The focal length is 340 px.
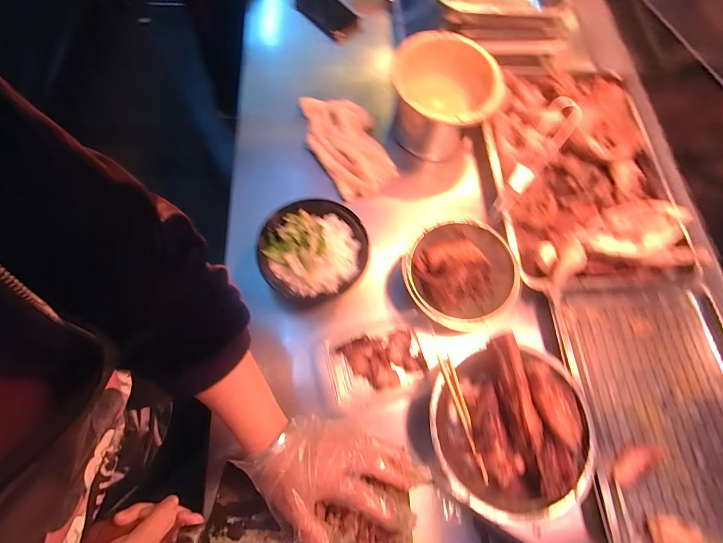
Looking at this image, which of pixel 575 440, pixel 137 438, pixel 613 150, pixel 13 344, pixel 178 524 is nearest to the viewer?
pixel 13 344

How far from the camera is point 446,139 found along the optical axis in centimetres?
68.4

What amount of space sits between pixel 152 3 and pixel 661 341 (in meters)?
2.654

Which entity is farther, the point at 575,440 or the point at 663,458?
the point at 663,458

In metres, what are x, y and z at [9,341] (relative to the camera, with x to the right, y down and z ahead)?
(-0.158, 0.032, 0.154)

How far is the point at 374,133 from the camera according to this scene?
0.705 meters

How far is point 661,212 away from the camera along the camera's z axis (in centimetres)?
57.9

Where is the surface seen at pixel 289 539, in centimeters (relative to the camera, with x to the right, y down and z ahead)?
(-6.5, 24.2, 31.1)

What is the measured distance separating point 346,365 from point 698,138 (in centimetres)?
83.7

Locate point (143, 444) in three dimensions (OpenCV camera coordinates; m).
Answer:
(-0.235, 0.186, 0.371)

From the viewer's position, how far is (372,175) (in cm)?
65.1

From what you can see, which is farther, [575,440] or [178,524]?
[575,440]

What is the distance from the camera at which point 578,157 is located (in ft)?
2.114

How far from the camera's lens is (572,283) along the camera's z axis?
1.832ft

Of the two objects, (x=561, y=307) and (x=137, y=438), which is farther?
(x=561, y=307)

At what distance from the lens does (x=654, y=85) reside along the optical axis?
78.8cm

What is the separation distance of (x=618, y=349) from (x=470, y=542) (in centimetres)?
37.4

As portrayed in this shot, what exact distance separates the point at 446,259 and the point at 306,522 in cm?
38.1

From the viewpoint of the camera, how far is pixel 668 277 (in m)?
0.595

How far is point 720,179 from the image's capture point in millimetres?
657

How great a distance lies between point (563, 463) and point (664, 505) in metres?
0.178

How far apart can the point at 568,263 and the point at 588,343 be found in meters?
0.131

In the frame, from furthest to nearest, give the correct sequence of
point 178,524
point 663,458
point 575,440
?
point 663,458, point 575,440, point 178,524
